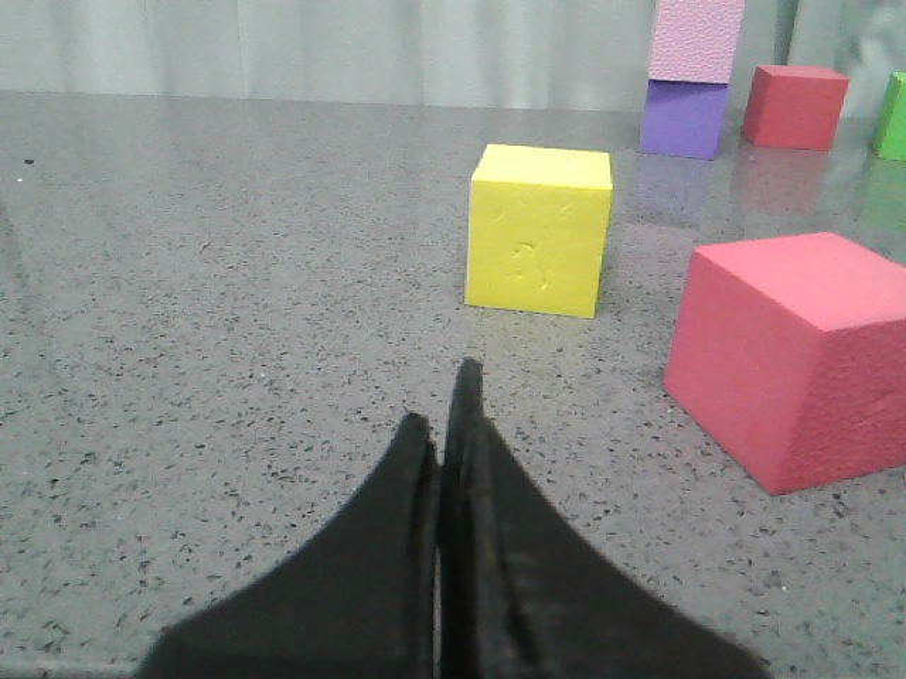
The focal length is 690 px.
1. Camera-wise, the red cube at pixel (x=794, y=106) or the pink cube at pixel (x=787, y=364), which is closer?
pink cube
2. Could you work out the distance between the yellow cube at pixel (x=540, y=212) and the pink cube at pixel (x=787, y=364)? Use millimeters. Digits only.
126
3. Let's figure out how wide the yellow cube at pixel (x=540, y=212) is. Use millimeters. Digits only.
59
